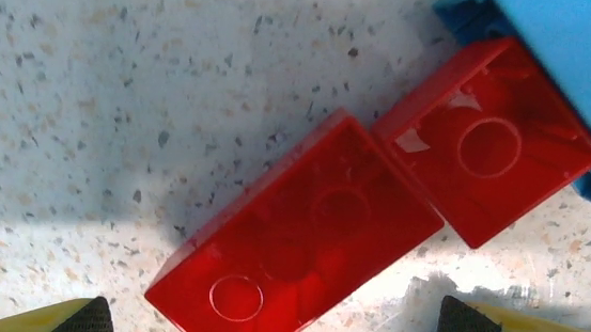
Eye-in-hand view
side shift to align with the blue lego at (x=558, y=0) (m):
0.047 to the right
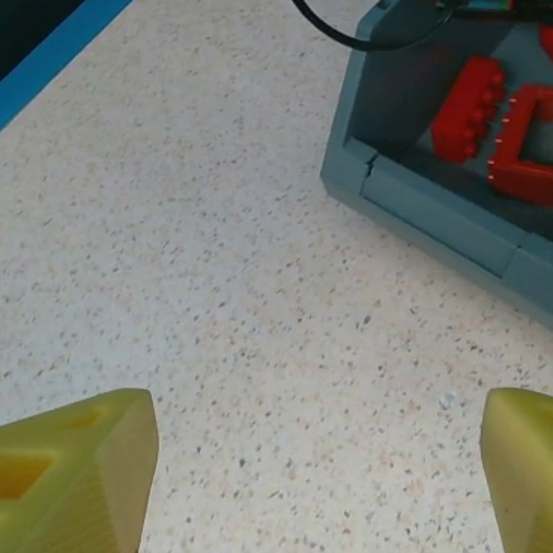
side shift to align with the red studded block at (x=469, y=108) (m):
0.096 to the right
